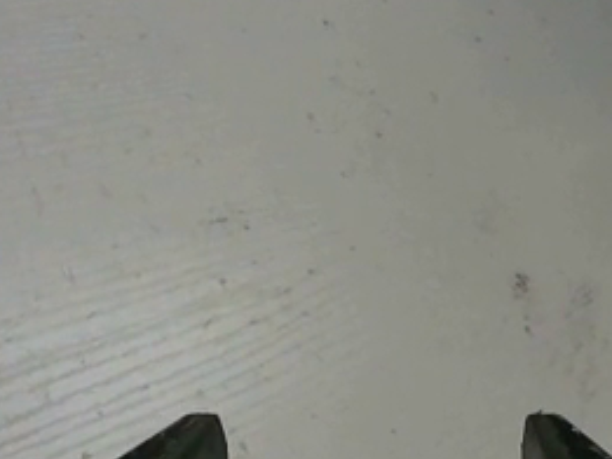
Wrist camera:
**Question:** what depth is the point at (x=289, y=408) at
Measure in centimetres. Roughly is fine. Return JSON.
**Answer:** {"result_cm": 27}

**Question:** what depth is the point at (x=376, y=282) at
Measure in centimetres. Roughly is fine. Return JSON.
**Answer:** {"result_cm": 30}

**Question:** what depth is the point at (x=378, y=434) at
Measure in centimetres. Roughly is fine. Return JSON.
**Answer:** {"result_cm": 28}

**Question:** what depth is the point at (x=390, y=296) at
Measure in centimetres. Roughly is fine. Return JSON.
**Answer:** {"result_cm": 30}

